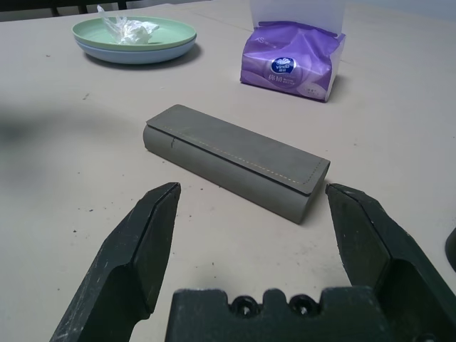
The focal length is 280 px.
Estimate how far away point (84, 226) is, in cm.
18.2
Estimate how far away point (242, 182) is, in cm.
20.5
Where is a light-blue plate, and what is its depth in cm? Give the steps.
Location: (155, 56)
Opposite edges: (86, 52), (189, 50)
Span in the image = √((189 - 86)² + (52 - 50)²) = 103 px
Actual span ≈ 14.7 cm
Depth = focal length × actual span / span in the image = 280 × 14.7 / 103 = 40.0 cm
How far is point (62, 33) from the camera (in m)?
0.503
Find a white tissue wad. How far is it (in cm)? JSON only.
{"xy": [127, 32], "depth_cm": 40.3}
